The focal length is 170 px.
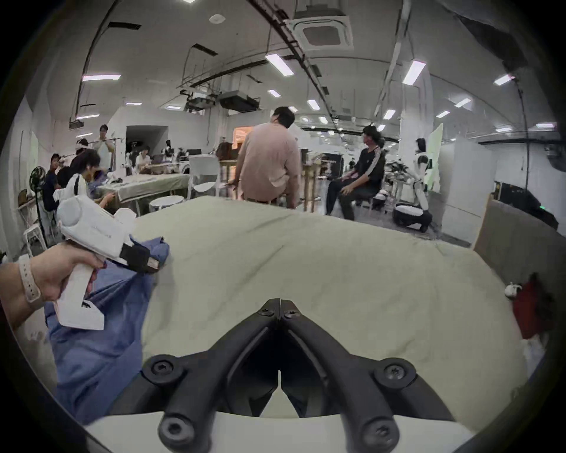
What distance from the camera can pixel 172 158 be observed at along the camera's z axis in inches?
165.67

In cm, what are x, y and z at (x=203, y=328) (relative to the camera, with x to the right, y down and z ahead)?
(-14.5, 18.5, 24.8)

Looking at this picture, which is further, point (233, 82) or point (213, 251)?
point (233, 82)

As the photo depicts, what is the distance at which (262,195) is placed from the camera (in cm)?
147.7

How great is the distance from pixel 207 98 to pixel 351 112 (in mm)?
6635

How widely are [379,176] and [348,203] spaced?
1.638ft

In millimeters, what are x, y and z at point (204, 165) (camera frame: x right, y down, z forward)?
(-772, -604, 1458)

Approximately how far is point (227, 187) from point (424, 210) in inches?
116.73

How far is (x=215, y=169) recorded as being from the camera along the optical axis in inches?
57.96

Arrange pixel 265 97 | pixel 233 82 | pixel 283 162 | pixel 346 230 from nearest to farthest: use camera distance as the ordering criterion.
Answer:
pixel 346 230
pixel 283 162
pixel 233 82
pixel 265 97

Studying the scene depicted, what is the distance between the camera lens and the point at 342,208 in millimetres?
1890

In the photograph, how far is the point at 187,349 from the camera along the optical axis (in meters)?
0.199

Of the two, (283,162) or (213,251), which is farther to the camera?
(283,162)

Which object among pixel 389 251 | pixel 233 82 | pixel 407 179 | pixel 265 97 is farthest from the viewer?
pixel 265 97

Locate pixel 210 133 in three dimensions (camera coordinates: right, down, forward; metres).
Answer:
(-3.289, -4.269, 6.449)

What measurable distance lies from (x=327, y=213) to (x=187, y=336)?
6.880 ft

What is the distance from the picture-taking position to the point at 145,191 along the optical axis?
53.35 inches

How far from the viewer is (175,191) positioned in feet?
5.892

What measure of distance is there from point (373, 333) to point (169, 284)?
0.465 meters

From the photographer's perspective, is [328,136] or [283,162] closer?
[283,162]

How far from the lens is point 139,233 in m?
0.548

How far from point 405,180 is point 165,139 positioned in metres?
7.931

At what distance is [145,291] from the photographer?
0.288 m
